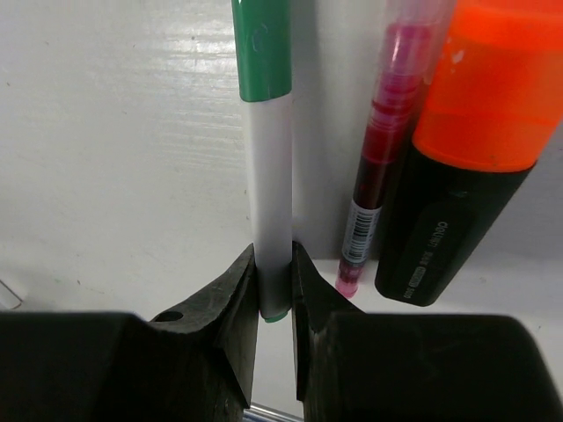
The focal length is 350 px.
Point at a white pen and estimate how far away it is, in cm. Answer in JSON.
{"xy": [268, 176], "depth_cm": 9.9}
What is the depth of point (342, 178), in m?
0.112
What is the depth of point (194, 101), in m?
0.107
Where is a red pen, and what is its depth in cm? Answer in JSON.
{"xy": [378, 149], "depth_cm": 9.0}
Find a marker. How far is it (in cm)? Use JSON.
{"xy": [444, 229], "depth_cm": 9.4}
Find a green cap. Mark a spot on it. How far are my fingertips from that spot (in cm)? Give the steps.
Where the fingertips would meet: at (275, 252), depth ~ 14.9 cm
Green cap: at (264, 53), depth ~ 7.7 cm
Forward = object depth - fingertip depth = 7.7 - 14.9 = -7.2 cm
Right of the fingertips ~ 0.0 cm
Down from the fingertips ~ -5.4 cm
Distance = sqrt(forward**2 + right**2 + down**2) = sqrt((-7.2)**2 + 0.0**2 + (-5.4)**2) = 9.0 cm
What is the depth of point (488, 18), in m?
0.057
